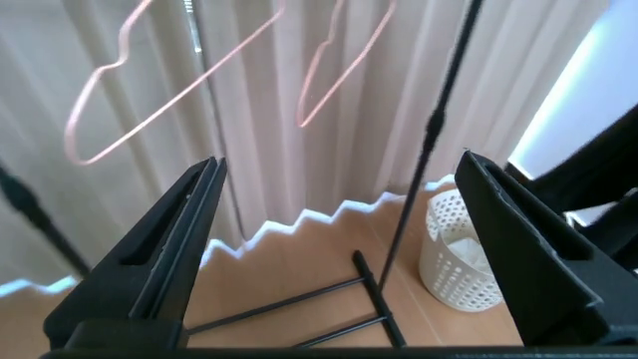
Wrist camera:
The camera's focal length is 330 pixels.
Operator: camera to the spot at (48, 144) distance pls
A. 83 cm
B. 153 cm
Robot: A.
Operator: Say the depth of the spot at (369, 128).
A. 188 cm
B. 123 cm
Robot: B.
Operator: So how far away from us is the spot at (291, 305) in this picture?
A. 72 cm
B. 124 cm
C. 215 cm
D. 372 cm
Robot: B.
Operator: Could you estimate how far the spot at (259, 100) is from the camera?
A. 163 cm
B. 97 cm
Robot: B.
Operator: From the camera, how far is the spot at (298, 286)?
A. 80 cm
B. 130 cm
C. 210 cm
Robot: B.
Operator: From this vantage point, how far off is the spot at (341, 335)?
A. 117 cm
B. 58 cm
Robot: A.
Operator: How far would I have to move to get from the spot at (259, 100) to the spot at (291, 305) in a straight line?
A. 149 cm
B. 77 cm
C. 290 cm
D. 40 cm
Robot: B.
